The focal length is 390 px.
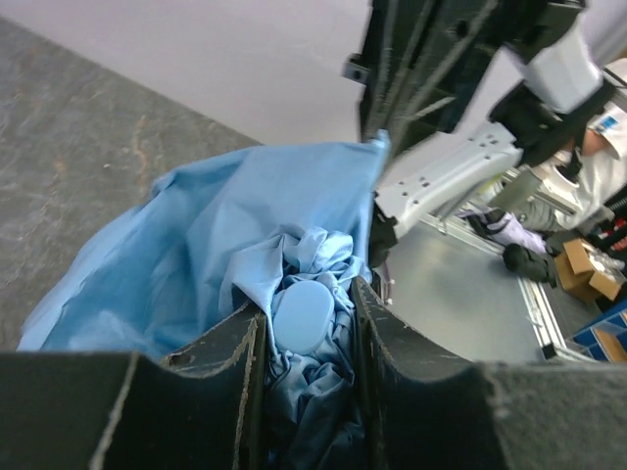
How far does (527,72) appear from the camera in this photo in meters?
0.408

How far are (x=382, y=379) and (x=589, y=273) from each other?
3211 millimetres

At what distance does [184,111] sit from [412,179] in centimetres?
45.5

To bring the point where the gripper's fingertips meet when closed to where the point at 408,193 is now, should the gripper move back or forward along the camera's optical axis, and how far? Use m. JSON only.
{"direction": "forward", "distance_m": 0.351}

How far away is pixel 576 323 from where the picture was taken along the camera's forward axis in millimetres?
2488

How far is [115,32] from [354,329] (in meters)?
0.793

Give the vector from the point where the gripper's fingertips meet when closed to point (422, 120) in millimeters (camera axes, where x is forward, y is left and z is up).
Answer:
(62, -59, 83)

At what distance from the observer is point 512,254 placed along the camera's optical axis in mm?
869

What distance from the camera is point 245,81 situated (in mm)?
722

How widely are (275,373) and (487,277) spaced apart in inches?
32.01

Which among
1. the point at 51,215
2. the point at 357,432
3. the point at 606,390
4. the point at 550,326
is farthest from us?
the point at 550,326

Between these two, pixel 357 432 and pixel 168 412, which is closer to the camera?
pixel 168 412

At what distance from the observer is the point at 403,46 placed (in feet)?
0.619

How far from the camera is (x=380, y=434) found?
0.222 feet

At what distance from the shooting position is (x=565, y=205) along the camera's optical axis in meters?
1.324

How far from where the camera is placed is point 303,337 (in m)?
0.101

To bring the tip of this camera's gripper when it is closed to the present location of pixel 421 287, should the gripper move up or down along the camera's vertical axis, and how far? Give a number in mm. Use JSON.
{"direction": "down", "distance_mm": 73}

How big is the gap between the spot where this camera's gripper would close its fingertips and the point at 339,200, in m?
0.037

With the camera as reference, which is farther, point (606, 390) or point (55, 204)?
point (55, 204)

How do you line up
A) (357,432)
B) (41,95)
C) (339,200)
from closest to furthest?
1. (357,432)
2. (339,200)
3. (41,95)

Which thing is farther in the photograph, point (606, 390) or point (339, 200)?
point (339, 200)

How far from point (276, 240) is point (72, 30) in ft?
2.576

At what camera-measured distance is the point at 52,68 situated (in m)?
0.621

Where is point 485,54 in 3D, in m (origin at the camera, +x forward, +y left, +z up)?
(0.194, -0.085, 0.093)

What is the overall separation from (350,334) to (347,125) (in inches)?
27.75

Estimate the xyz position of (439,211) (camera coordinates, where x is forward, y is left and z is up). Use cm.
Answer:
(87.9, -27.5, 5.5)

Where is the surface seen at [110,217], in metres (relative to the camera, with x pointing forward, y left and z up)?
(0.493, 0.271, 0.024)
